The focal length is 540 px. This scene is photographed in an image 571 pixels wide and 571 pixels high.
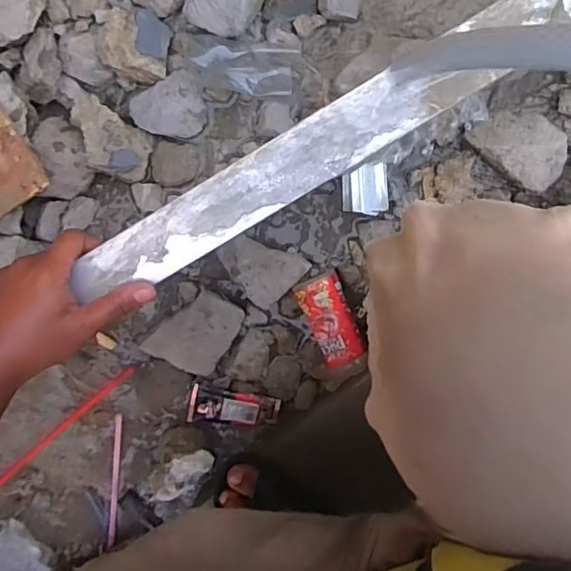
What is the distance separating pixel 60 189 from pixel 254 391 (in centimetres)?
34.5

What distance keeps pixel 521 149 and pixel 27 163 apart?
1.785 ft

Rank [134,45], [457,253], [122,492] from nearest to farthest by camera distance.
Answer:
[457,253], [134,45], [122,492]

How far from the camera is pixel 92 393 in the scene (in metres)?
0.763

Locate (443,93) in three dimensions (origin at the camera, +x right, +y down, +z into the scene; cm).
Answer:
(12.1, -14.7, 38.8)

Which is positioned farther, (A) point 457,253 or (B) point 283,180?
(B) point 283,180

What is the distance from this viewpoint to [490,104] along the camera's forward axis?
24.27 inches

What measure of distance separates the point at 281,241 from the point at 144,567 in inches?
15.25

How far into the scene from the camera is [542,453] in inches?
8.86

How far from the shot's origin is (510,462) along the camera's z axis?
0.761 feet

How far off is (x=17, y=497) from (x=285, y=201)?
636 mm

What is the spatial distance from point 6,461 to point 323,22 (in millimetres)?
712

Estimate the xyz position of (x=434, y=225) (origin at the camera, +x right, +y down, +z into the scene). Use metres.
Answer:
(0.070, -0.028, 0.244)

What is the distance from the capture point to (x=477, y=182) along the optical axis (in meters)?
0.636

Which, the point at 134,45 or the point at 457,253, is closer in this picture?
the point at 457,253

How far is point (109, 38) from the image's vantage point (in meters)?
0.634

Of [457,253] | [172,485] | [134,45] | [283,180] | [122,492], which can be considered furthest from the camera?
[122,492]

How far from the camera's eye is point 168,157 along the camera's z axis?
2.228ft

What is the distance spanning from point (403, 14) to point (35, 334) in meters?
0.522

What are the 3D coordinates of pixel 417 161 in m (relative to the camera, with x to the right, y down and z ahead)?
(0.163, -0.154, 0.639)

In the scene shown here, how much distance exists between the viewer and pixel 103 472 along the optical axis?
0.791 metres

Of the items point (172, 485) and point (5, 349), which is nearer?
point (5, 349)

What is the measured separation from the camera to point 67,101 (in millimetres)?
675
